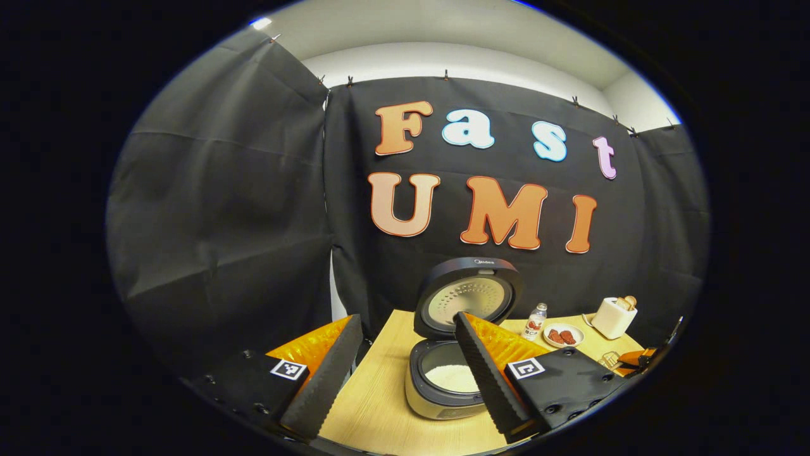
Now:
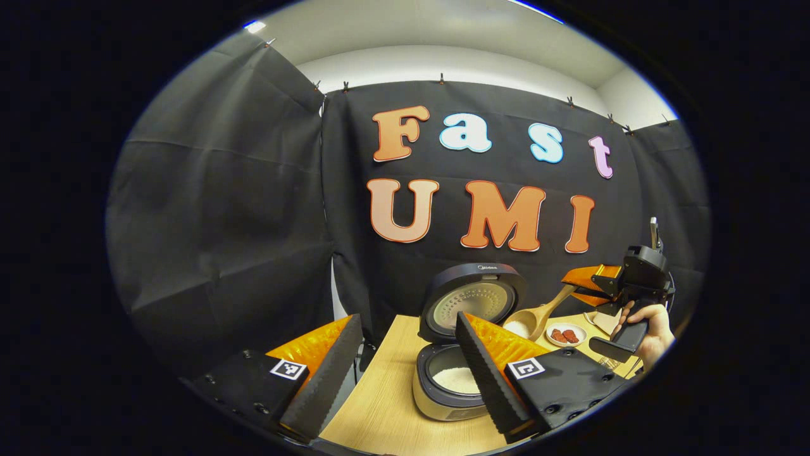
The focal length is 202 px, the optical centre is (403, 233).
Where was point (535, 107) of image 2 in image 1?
[540, 106]
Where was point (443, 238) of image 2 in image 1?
[443, 233]
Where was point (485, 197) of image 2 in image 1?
[486, 194]
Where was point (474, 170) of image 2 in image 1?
[476, 165]
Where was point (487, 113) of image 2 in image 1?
[491, 109]
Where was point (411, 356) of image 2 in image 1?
[405, 351]
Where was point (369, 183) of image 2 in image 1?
[370, 177]
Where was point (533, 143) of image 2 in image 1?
[536, 141]
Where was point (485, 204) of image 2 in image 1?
[485, 200]
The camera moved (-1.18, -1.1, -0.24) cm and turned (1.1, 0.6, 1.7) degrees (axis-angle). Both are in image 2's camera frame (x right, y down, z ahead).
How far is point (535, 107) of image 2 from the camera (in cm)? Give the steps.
In image 1: (540, 106)
Lens distortion: too large to triangulate
Estimated depth ≈ 63.4 cm
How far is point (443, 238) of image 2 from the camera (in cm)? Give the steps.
In image 1: (443, 233)
Lens distortion: small
With the camera's turn undone = (443, 233) rotated by (-1.1, -0.6, -1.7) degrees = (441, 236)
Shift in x = 441 - 443 = -2 px, too small to triangulate
Estimated depth ≈ 84.3 cm
